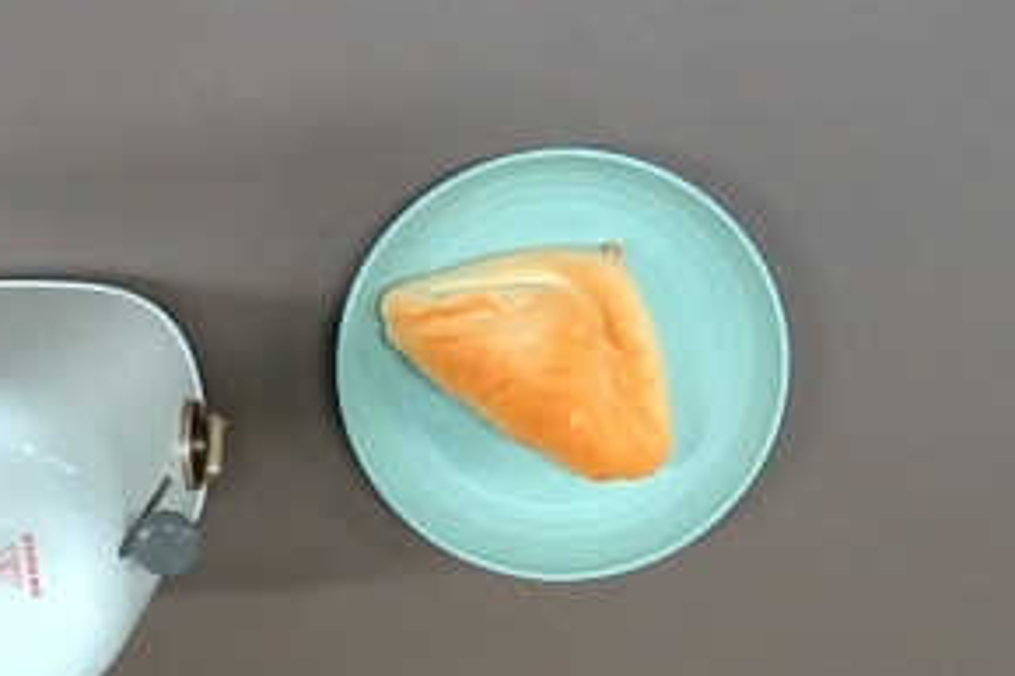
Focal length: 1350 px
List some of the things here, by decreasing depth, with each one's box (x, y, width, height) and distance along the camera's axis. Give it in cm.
- light green plate: [336, 147, 455, 434]; 63.1 cm
- bread slice: [382, 245, 294, 235]; 58.1 cm

